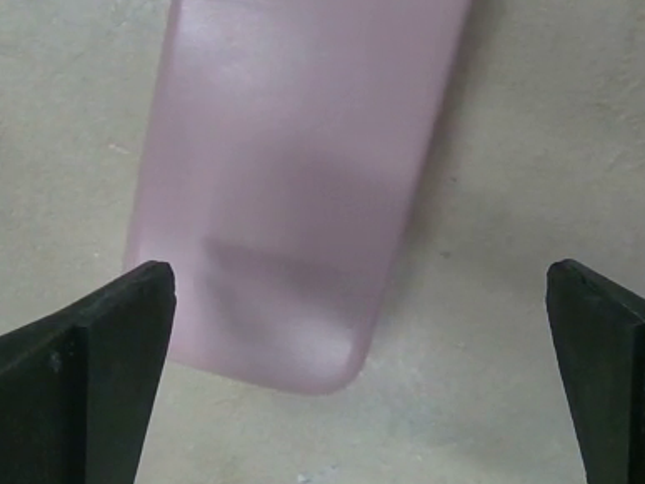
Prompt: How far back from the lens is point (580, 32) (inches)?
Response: 6.8 in

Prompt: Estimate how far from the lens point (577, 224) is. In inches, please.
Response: 7.4 in

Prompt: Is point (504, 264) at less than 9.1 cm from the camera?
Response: no

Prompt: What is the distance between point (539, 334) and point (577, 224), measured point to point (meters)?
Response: 0.036 m

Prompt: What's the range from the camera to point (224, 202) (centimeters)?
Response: 16.6 cm

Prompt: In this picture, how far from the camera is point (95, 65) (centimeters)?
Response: 19.0 cm

